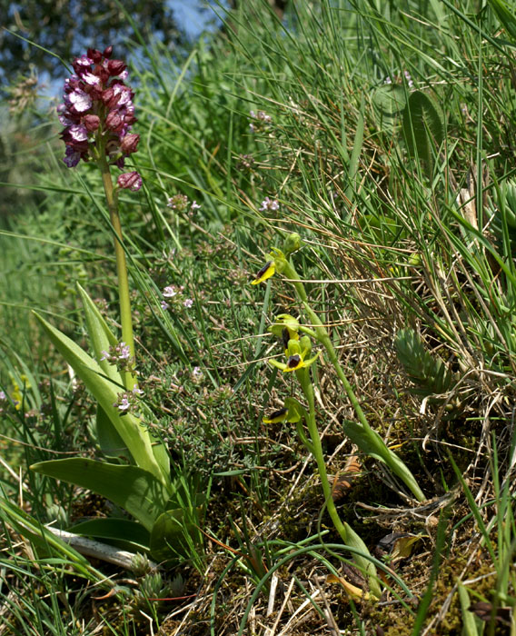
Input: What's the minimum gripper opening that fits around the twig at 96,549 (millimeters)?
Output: 8
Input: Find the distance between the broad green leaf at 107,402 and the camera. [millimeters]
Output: 438
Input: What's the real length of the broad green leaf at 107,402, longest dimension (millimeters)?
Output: 105
